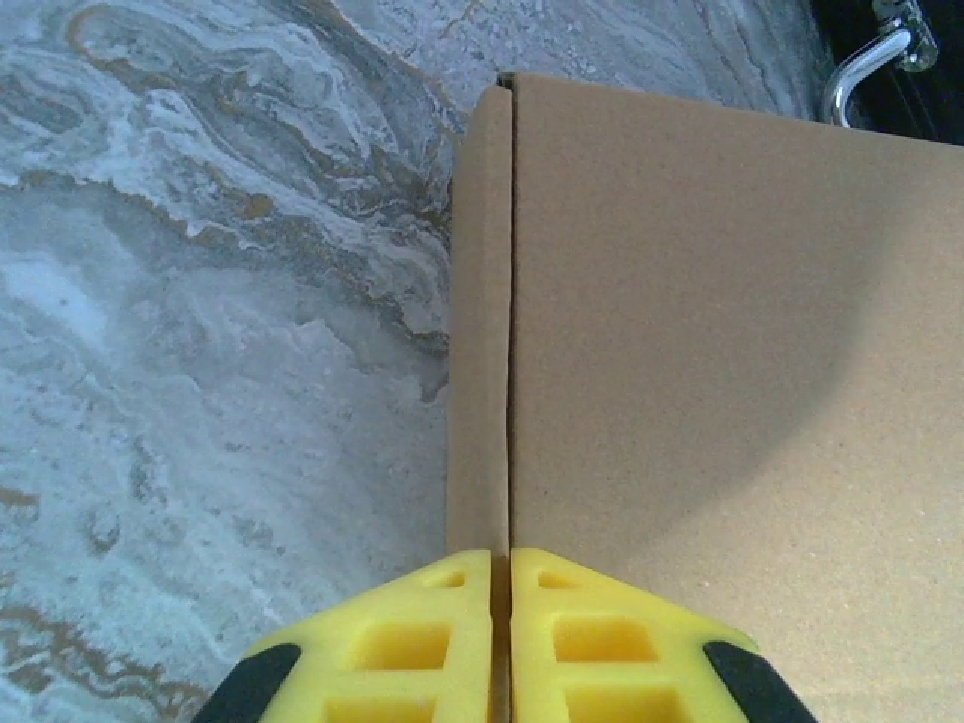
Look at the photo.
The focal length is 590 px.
> Please say whether the cardboard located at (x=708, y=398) lies to the right of the robot's hand.
yes
> How far must the jaws travel forward to reach the level of the cardboard?
30 millimeters
> How should the TCP move vertically in its camera image, up or down, to point straight at the cardboard?
up
